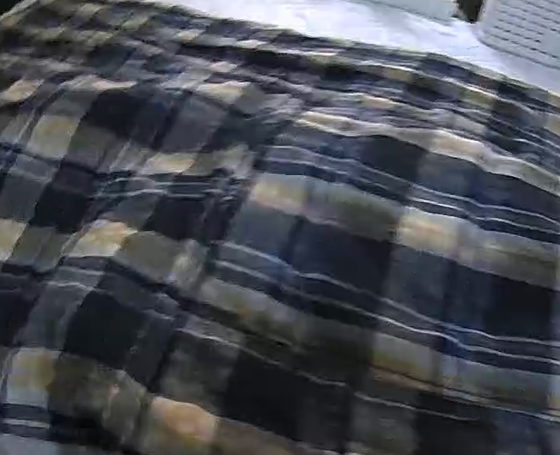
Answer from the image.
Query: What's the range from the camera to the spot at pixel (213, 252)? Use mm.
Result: 142 millimetres
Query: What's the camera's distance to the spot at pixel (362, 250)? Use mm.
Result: 142 millimetres
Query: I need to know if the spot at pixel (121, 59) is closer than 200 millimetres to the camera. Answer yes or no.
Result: No
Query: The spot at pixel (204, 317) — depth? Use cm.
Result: 12.9 centimetres
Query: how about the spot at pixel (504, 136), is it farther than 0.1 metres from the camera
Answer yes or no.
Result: Yes
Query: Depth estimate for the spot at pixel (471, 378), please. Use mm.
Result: 118 millimetres
